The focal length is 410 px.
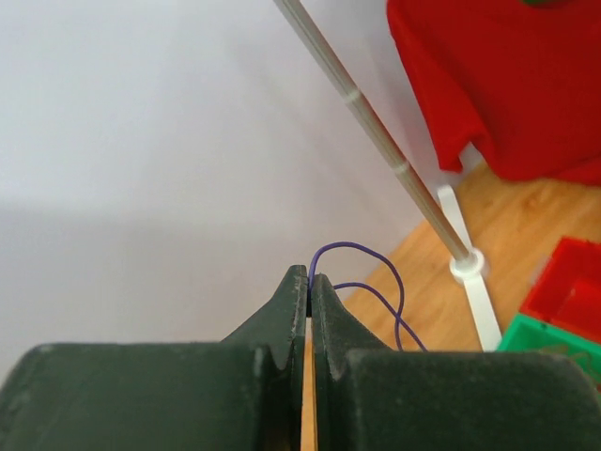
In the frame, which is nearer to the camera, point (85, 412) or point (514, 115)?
point (85, 412)

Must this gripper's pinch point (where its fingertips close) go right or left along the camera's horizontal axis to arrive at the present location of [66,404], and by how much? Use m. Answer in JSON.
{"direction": "left", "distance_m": 0.022}

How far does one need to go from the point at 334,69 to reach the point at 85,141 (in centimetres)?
31.5

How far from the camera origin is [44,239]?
20.70 inches

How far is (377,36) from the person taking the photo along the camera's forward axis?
23.69 inches

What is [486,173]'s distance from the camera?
2.460 feet

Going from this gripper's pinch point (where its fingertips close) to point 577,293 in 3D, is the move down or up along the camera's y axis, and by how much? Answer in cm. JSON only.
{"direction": "down", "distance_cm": 7.0}

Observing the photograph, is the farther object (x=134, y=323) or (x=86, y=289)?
(x=134, y=323)

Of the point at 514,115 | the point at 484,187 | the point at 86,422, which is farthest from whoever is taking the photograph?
the point at 484,187

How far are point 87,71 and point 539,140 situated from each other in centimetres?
60.1

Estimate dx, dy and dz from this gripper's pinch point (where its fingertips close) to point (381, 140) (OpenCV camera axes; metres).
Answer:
(0.091, -0.119, 0.322)

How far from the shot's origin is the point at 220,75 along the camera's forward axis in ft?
1.75

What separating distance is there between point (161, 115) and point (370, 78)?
0.31 meters

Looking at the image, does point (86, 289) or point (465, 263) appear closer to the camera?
point (86, 289)

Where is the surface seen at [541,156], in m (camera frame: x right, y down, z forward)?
(0.363, -0.104, 0.597)

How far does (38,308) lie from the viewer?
555 mm

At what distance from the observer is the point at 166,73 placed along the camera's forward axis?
508mm

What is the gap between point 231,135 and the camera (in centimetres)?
57.1

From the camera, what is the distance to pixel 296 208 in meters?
0.66

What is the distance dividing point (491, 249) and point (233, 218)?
417 millimetres

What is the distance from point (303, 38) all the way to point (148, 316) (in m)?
0.46

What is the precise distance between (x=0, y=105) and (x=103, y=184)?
0.13 meters

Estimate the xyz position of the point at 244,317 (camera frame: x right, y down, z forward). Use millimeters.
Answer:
(-96, 157, 700)

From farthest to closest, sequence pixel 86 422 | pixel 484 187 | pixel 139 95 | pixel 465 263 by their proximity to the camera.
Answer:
pixel 484 187
pixel 465 263
pixel 139 95
pixel 86 422

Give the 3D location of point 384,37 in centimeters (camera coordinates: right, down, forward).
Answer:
(12.7, -28.3, 60.6)

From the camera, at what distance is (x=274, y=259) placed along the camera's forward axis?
0.68 m

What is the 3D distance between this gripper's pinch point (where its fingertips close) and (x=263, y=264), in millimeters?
531
